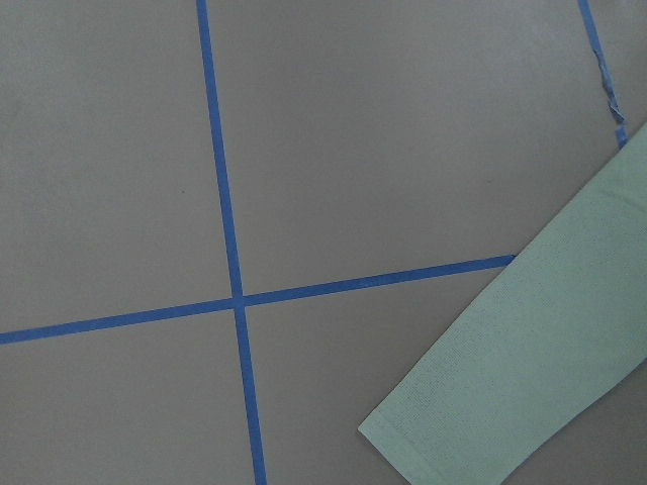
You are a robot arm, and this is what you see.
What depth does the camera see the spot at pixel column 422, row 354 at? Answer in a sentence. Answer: That's 43.4 cm.
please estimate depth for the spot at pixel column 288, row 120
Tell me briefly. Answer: 46.7 cm or so.
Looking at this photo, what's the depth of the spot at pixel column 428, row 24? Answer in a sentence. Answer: Its depth is about 48.8 cm.
